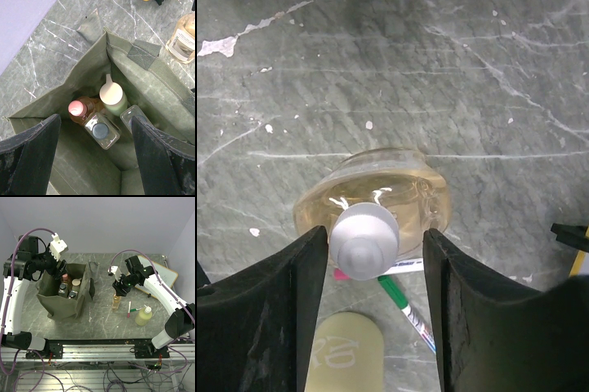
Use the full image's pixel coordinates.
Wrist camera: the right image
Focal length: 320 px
Would you say the surface at (465, 279) is behind the amber bottle at pixel (397, 192), depth-wise, from the camera's view?
1) Yes
2) No
2
the depth at the surface at (393, 287)?
1) 32.9 centimeters
2) 21.3 centimeters
3) 13.8 centimeters
1
Judging by depth only, is the surface at (535, 163) nearer to the viewer than the surface at (487, 289)?
1) Yes
2) No
2
How far would I have to move to get from the amber bottle at pixel (397, 192) to the surface at (270, 182) in a straight line?
1) 10.2 centimeters
2) 19.4 centimeters
3) 5.4 centimeters
2
How far away from the viewer does the surface at (507, 168) sit?
1) 107.0 centimeters
2) 57.5 centimeters
3) 30.9 centimeters
3
